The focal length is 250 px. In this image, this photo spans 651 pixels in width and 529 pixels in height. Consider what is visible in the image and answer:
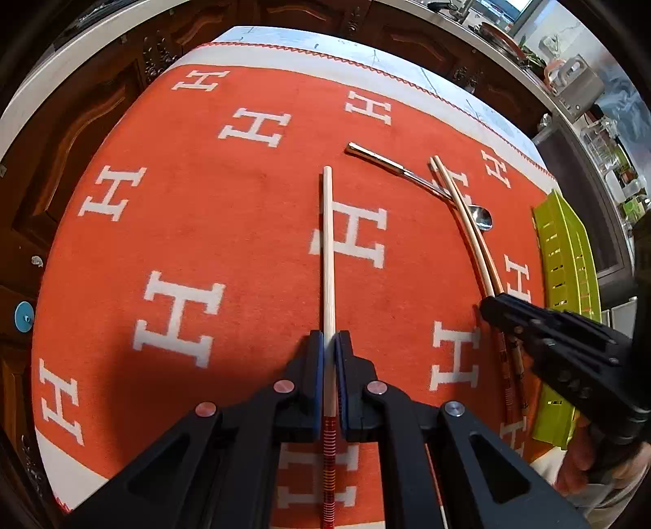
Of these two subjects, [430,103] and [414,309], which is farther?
[430,103]

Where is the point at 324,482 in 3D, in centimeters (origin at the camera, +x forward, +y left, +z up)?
(9.7, 0.0, -10.6)

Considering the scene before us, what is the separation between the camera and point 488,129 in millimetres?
273

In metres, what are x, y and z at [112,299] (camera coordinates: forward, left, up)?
(0.107, 0.123, -0.013)

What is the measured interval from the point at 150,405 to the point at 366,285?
0.471 feet

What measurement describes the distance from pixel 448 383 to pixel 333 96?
0.864 feet

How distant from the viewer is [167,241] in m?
0.125

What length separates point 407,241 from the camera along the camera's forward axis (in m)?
0.164

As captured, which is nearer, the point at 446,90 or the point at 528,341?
the point at 528,341

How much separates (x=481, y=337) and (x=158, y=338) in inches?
8.34

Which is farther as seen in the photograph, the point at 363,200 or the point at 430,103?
the point at 430,103

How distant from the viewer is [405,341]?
142 mm

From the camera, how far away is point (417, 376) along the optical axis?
0.137 m

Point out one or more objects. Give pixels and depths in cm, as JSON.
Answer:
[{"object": "orange cloth", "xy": [243, 227], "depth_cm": 13.9}, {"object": "single wooden chopstick", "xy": [327, 260], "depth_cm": 14.2}]

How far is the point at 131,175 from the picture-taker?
12.9 cm

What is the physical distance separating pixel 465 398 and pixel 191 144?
0.881ft

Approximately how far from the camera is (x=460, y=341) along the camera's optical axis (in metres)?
0.152

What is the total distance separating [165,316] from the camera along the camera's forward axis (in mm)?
114
